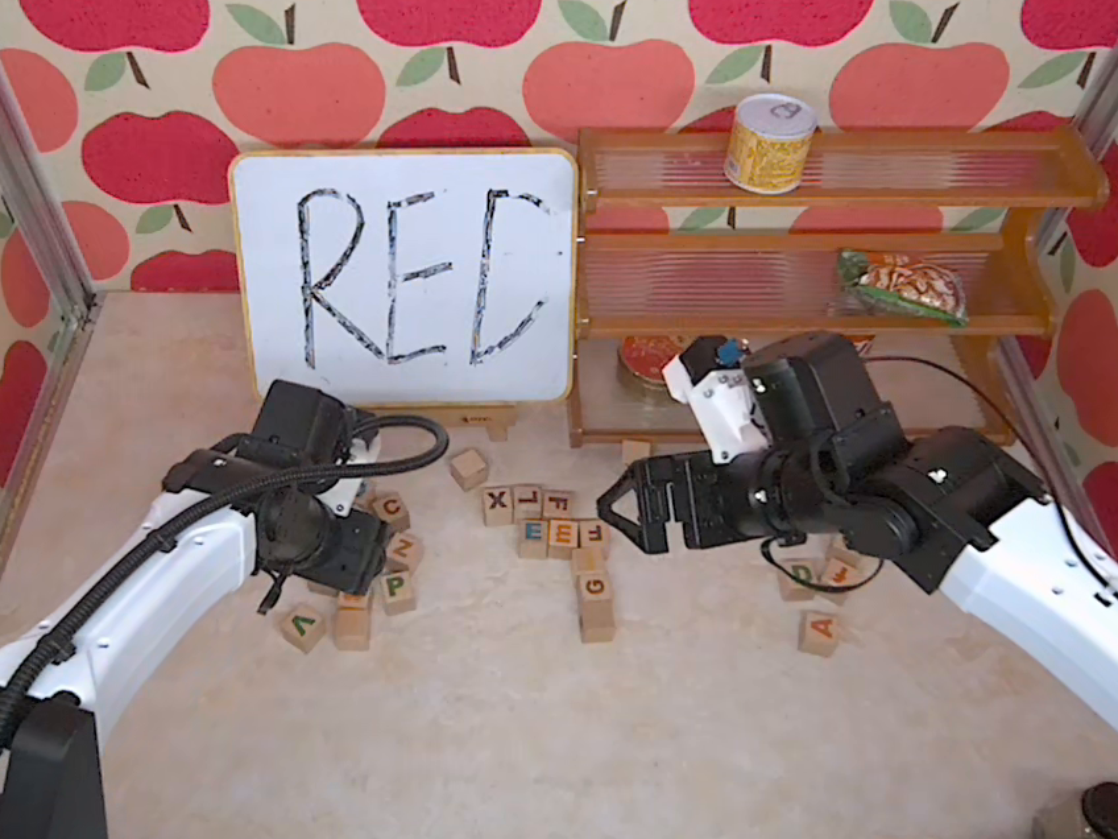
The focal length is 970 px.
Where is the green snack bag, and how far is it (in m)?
(909, 281), 0.955 m
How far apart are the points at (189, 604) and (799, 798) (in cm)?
57.5
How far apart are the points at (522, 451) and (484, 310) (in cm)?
17.3
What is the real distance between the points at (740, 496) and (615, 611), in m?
0.344
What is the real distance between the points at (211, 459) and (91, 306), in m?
0.707
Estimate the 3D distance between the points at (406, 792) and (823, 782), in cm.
36.7
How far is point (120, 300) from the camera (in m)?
1.234
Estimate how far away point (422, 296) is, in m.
1.004
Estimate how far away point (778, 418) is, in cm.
59.4
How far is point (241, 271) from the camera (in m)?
0.992
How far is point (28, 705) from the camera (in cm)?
44.9
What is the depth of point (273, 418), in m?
0.702
